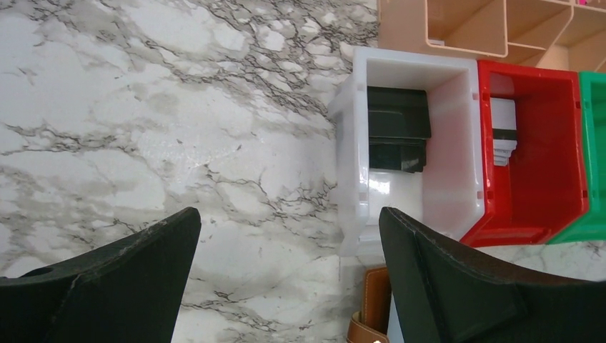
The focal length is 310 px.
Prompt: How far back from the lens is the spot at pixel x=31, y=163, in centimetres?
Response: Around 26.3 cm.

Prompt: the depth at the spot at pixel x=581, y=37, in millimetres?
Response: It's 343 mm away.

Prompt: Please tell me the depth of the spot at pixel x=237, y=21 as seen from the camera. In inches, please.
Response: That's 12.3 in.

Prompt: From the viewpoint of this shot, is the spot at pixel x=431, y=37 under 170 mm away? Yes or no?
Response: no

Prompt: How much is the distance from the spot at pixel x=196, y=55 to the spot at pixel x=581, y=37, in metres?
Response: 0.419 m or so.

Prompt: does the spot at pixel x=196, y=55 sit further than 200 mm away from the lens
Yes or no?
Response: yes

